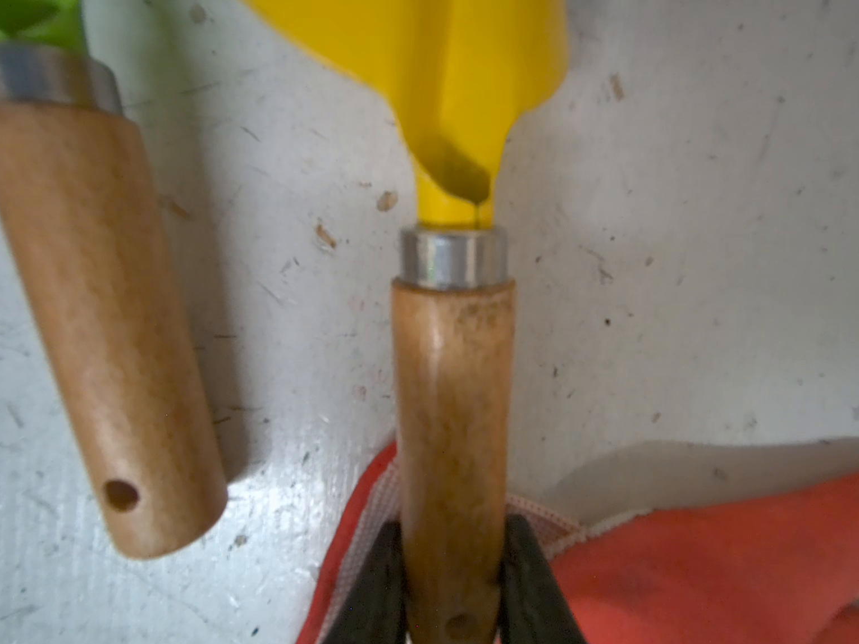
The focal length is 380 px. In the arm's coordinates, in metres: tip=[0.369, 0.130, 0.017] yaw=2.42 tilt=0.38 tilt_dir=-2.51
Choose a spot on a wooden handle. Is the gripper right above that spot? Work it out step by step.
Wooden handle: at (91, 326)
Where the gripper would land: (448, 544)
Gap right in the picture: about -0.065 m
Gap up in the picture: about 0.053 m
Picture right, in the arm's axes = (cos(yaw), sin(yaw)) = (cos(2.42), sin(2.42)) = (-0.751, 0.661)
Picture up, in the arm's axes = (-sin(yaw), cos(yaw)) = (-0.661, -0.751)
Move = gap right * picture right + gap up * picture up = -0.065 * (-0.751, 0.661) + 0.053 * (-0.661, -0.751) = (0.014, -0.083) m
New position = tip + move = (0.369, 0.130) + (0.014, -0.083) = (0.383, 0.047) m
Length of the move = sqrt(0.014^2 + (-0.083)^2) = 0.084 m
Lined up (within 0.02 m)? 0.084 >= 0.02, so no
